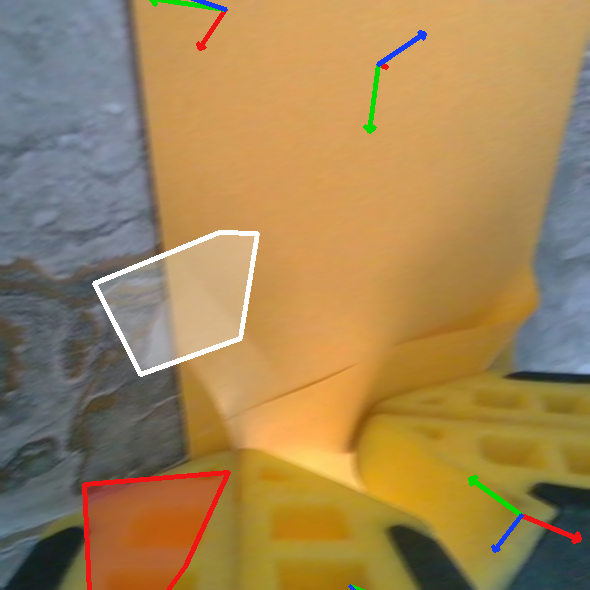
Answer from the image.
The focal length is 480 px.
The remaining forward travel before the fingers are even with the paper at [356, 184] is 1.3 centimeters.
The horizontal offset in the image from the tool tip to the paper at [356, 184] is 2.0 centimeters right.
